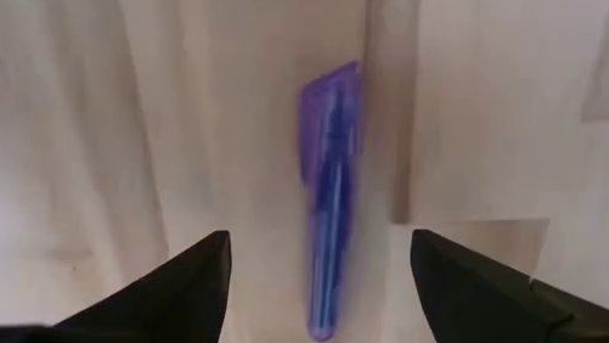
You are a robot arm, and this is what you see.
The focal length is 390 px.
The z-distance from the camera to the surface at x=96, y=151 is 108 mm.
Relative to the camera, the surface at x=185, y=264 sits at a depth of 80 mm.
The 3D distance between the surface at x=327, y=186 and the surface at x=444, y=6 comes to 52 mm.
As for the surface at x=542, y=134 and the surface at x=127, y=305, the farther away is the surface at x=542, y=134.
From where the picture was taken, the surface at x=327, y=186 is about 109 mm away.
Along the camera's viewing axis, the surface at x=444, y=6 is 94 mm out.
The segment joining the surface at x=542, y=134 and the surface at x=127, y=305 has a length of 108 mm.
